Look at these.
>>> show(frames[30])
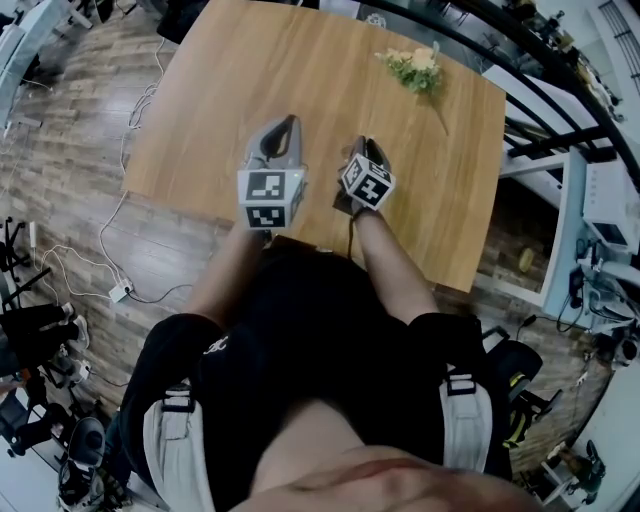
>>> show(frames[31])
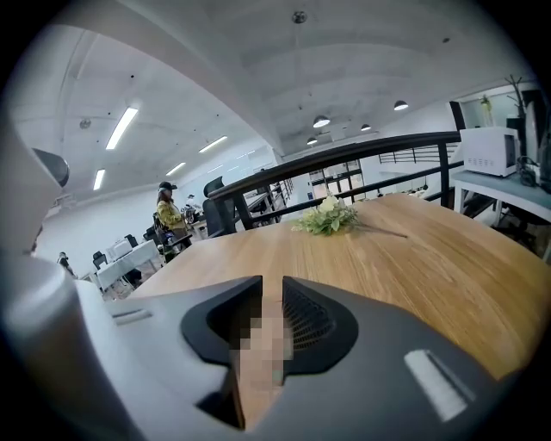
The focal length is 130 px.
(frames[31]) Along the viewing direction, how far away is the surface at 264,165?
Around 16.8ft
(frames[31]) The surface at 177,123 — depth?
Around 9.3ft
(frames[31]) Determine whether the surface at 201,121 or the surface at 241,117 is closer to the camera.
The surface at 241,117
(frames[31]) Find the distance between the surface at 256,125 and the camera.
Around 7.5ft
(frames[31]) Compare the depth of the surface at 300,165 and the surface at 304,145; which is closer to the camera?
The surface at 300,165
